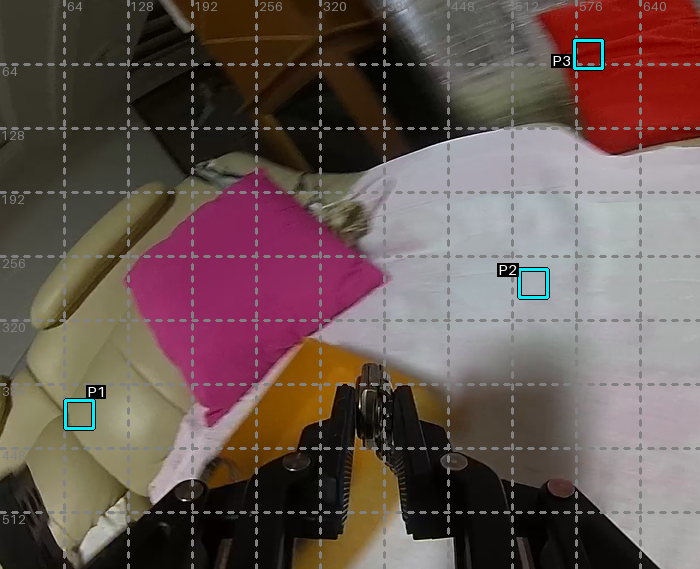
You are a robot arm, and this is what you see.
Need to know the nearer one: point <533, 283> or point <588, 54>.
Point <533, 283>, it seems.
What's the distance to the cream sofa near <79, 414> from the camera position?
53.9 centimeters, roughly.
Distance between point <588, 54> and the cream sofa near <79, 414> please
Best guess: 129.5 centimeters.
